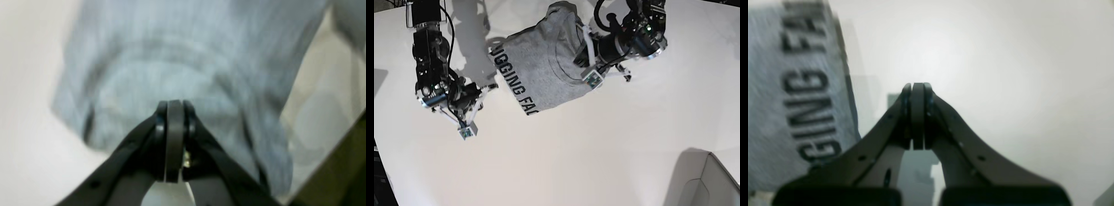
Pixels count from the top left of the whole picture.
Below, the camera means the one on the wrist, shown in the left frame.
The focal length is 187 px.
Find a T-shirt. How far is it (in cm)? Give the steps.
Pixel: (192, 56)
Opposite edges: (71, 32), (290, 90)
Span in pixels = √((290 − 71)² + (90 − 32)²) = 227 px
Physical span ≈ 22.9 cm
Depth = focal length × physical span ÷ span in pixels = 187 × 22.9 ÷ 227 = 18.9 cm
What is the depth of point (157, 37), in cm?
18.2
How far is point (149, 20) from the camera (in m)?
0.182
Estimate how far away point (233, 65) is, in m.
0.189
